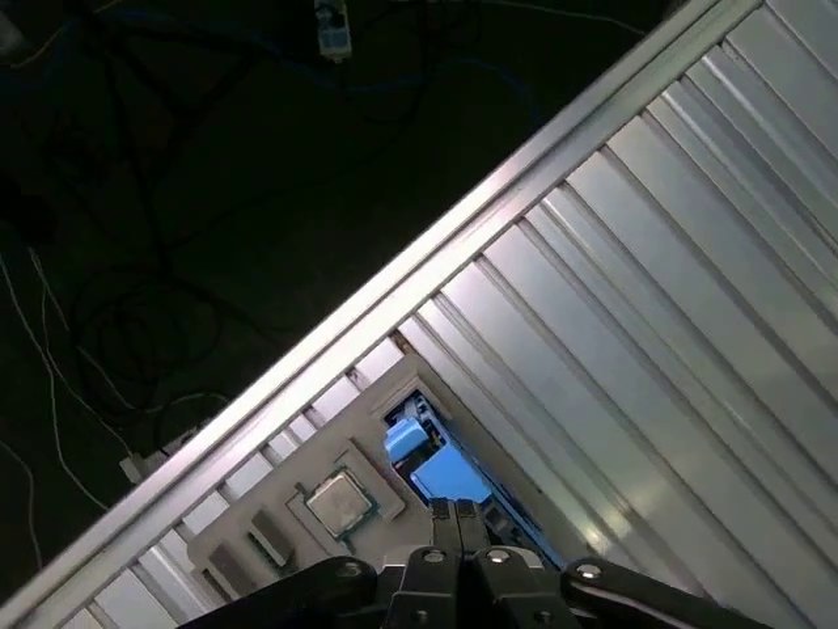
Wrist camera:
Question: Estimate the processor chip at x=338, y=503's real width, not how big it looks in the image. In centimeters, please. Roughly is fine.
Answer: Just about 3 centimeters.

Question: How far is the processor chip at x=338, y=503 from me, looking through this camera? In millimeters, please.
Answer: It's about 336 millimeters away.

